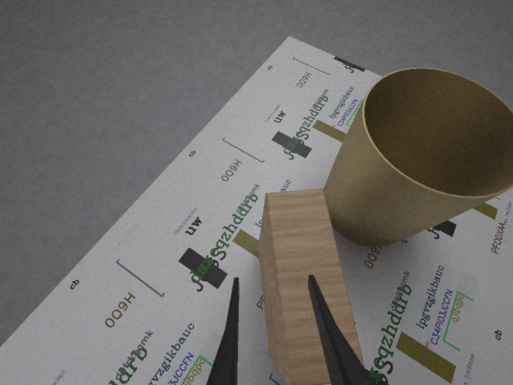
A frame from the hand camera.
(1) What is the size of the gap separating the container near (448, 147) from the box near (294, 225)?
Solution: 5.2 centimeters
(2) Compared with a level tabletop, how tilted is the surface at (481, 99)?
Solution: 90°
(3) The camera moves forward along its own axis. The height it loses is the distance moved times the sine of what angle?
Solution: 64°
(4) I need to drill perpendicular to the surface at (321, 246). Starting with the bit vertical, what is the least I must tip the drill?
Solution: 0°
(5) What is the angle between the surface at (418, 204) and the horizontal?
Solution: 89°
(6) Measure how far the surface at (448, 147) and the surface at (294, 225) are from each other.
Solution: 21.7 centimeters
